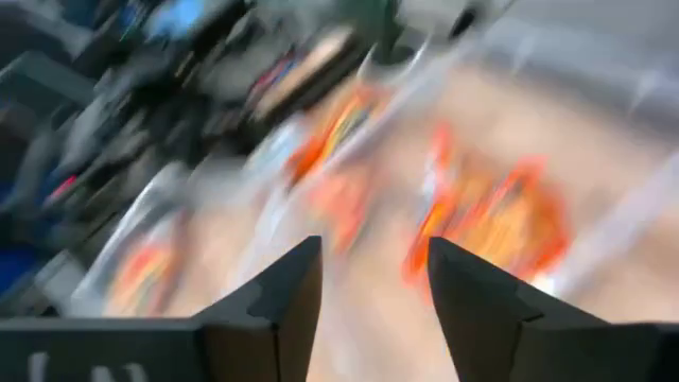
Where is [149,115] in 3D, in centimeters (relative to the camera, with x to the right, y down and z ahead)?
(-24.7, -10.1, 43.8)

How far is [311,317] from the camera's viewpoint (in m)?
0.087

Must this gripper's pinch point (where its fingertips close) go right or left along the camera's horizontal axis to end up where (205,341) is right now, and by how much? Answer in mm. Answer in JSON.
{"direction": "left", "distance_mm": 25}

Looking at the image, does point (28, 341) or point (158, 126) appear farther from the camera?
point (158, 126)

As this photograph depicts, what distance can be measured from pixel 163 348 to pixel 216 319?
0.025m

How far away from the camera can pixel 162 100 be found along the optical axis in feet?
1.429

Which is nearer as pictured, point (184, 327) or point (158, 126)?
point (184, 327)

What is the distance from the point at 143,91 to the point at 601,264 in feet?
1.660

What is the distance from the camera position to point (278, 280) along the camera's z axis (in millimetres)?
75

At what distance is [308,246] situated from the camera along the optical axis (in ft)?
0.322

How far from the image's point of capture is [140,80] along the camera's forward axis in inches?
16.24

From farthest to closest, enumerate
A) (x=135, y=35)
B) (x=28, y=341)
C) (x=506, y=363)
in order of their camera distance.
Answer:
(x=135, y=35), (x=506, y=363), (x=28, y=341)

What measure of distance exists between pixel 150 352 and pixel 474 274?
0.216ft

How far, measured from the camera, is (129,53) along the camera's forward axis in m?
0.423

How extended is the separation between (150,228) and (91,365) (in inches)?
19.85

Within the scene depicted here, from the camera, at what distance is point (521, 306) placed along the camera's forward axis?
6.3 cm

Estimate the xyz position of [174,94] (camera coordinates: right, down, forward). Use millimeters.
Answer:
(-216, -127, 441)

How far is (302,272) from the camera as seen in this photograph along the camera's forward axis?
7.9 cm

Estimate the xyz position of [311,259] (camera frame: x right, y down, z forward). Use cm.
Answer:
(-0.8, 1.7, 8.8)

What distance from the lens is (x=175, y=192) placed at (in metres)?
0.483

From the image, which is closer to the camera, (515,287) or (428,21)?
(515,287)

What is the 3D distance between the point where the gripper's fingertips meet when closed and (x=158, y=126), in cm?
43.5

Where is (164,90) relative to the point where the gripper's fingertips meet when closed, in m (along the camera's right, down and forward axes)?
(-0.234, -0.149, 0.322)

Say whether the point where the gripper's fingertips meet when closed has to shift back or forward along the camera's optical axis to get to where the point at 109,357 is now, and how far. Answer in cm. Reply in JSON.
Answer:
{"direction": "back", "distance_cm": 7.4}

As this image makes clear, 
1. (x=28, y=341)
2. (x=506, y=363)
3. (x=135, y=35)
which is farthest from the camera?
(x=135, y=35)

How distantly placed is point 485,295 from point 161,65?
461 millimetres

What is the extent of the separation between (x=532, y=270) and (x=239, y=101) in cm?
41.8
